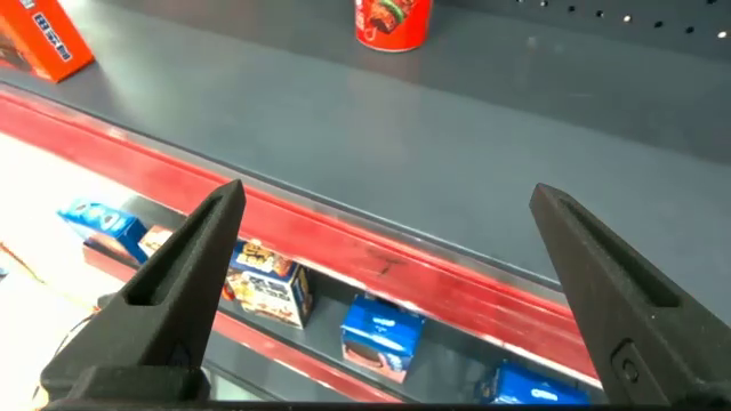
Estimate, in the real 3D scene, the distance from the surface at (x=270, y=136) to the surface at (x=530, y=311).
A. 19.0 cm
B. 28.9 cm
A
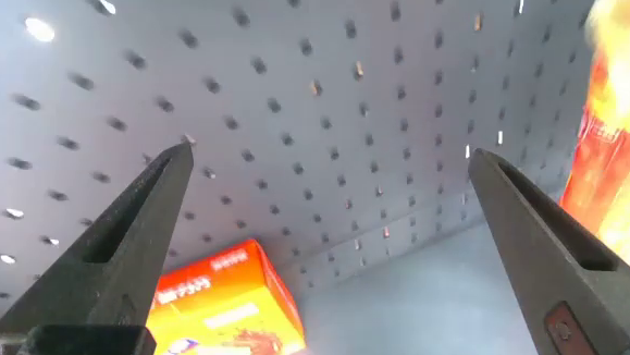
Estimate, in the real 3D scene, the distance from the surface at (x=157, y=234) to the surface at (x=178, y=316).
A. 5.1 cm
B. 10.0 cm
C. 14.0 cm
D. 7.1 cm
C
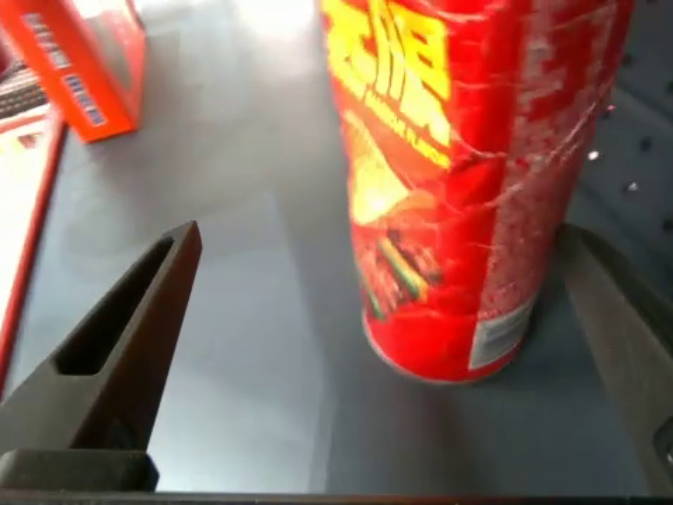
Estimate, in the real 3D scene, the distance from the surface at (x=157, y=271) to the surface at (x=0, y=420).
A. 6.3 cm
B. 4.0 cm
B
